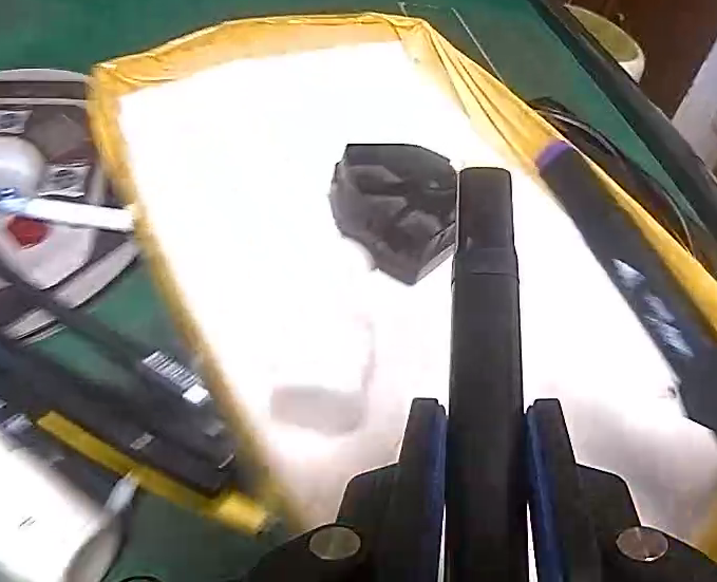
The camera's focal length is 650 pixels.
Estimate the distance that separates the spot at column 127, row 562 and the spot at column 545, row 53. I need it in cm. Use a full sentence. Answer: The distance of the spot at column 127, row 562 from the spot at column 545, row 53 is about 44.2 centimetres.
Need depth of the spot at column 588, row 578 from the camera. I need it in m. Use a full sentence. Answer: In this image, the depth of the spot at column 588, row 578 is roughly 0.073 metres.
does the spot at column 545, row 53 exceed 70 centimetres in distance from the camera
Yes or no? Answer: no
